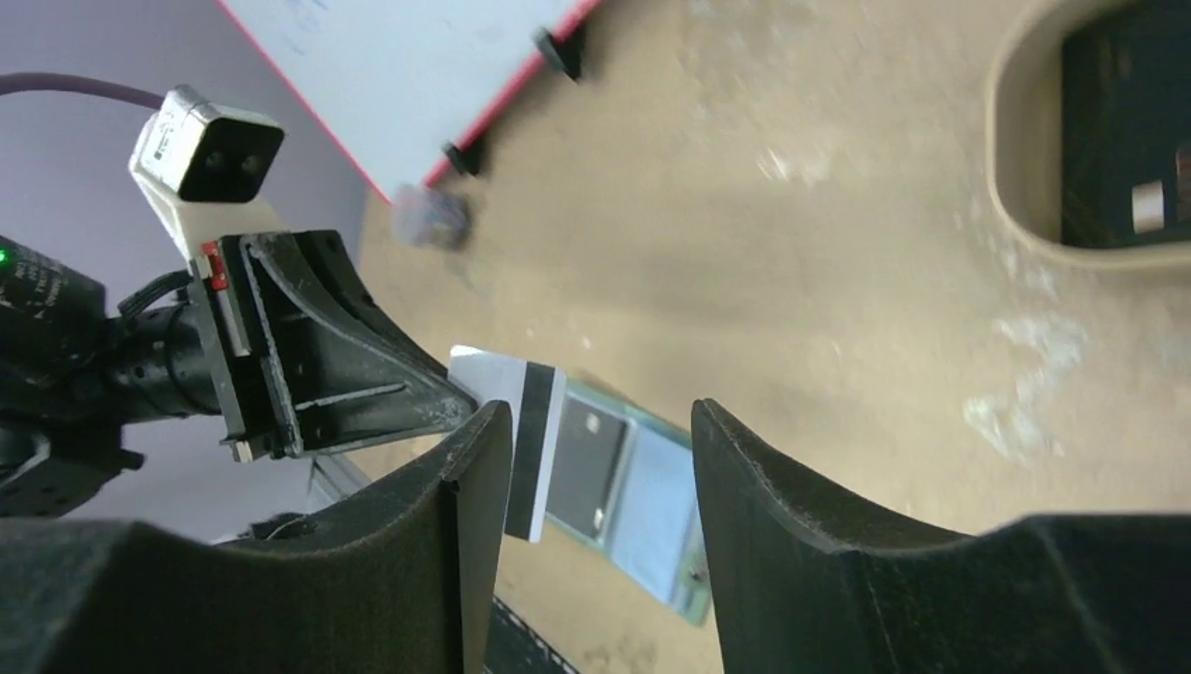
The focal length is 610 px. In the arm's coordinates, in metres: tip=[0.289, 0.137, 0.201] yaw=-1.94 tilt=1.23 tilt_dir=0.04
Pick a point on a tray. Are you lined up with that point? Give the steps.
Tray: pixel (1004, 209)
Going straight down, the gripper lands at: (916, 422)
Gap right in the image ~ 0.054 m
Gap up in the image ~ 0.073 m
Image right, in the arm's axes = (cos(yaw), sin(yaw)) = (cos(-1.94), sin(-1.94)) = (-0.361, -0.933)
Image up, in the arm's axes = (-sin(yaw), cos(yaw)) = (0.933, -0.361)
Move = gap right * image right + gap up * image up = 0.054 * (-0.361, -0.933) + 0.073 * (0.933, -0.361) = (0.049, -0.077) m
Target = tip + move = (0.289, 0.137) + (0.049, -0.077) = (0.338, 0.060) m
Length of the move = sqrt(0.049**2 + (-0.077)**2) = 0.091 m
Lined up (within 0.02 m)? 0.091 >= 0.02, so no
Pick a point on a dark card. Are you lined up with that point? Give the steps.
Dark card: pixel (1122, 127)
Going straight down, the gripper lands at: (916, 422)
Gap right in the image ~ 0.085 m
Gap up in the image ~ 0.101 m
Image right, in the arm's axes = (cos(yaw), sin(yaw)) = (cos(-1.94), sin(-1.94)) = (-0.361, -0.933)
Image up, in the arm's axes = (-sin(yaw), cos(yaw)) = (0.933, -0.361)
Move = gap right * image right + gap up * image up = 0.085 * (-0.361, -0.933) + 0.101 * (0.933, -0.361) = (0.064, -0.116) m
Target = tip + move = (0.289, 0.137) + (0.064, -0.116) = (0.353, 0.021) m
Length of the move = sqrt(0.064**2 + (-0.116)**2) = 0.132 m
Lined up (within 0.02 m)? 0.132 >= 0.02, so no
